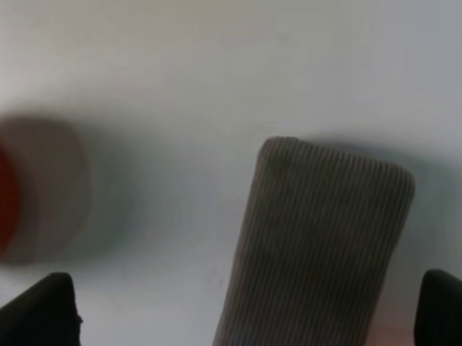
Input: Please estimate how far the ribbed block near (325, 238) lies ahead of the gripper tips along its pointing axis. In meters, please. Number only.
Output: 0.037
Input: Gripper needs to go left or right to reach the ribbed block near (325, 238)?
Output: right
